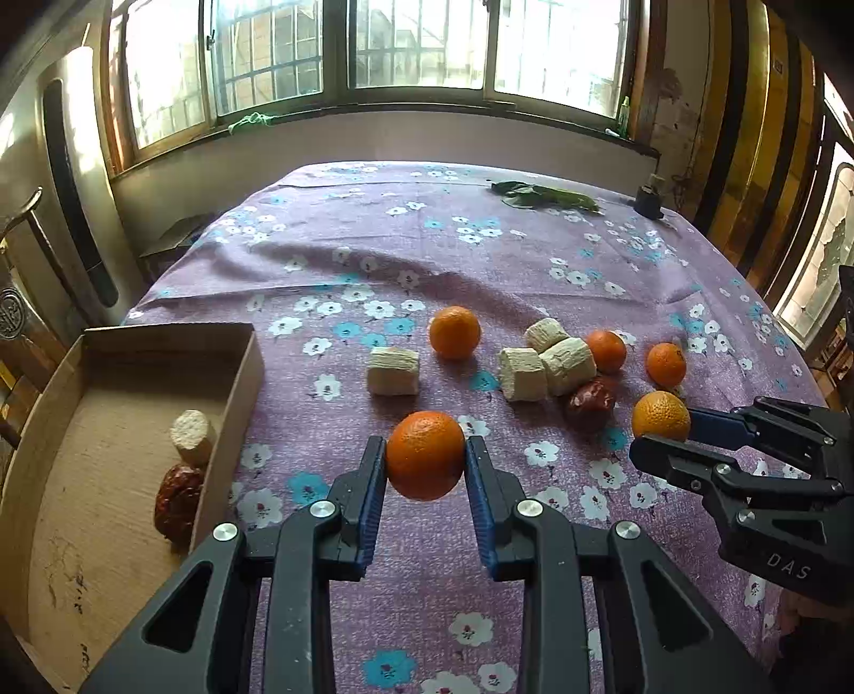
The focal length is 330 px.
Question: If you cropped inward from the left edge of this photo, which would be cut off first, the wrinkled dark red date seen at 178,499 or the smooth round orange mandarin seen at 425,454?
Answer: the wrinkled dark red date

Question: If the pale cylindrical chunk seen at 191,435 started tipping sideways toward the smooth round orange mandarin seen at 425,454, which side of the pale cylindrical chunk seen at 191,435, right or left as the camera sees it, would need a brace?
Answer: right

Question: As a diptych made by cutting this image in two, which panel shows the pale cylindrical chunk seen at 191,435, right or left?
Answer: left

